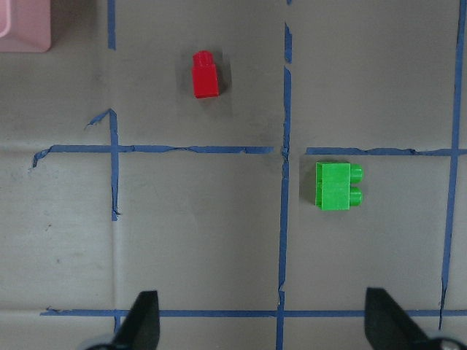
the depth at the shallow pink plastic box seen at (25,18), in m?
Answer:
about 0.381 meters
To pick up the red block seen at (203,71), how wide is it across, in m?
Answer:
about 0.031 meters
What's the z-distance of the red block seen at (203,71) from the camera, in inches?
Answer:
about 17.0 inches
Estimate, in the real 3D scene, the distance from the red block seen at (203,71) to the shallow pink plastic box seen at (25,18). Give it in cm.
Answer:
about 20.9 centimeters
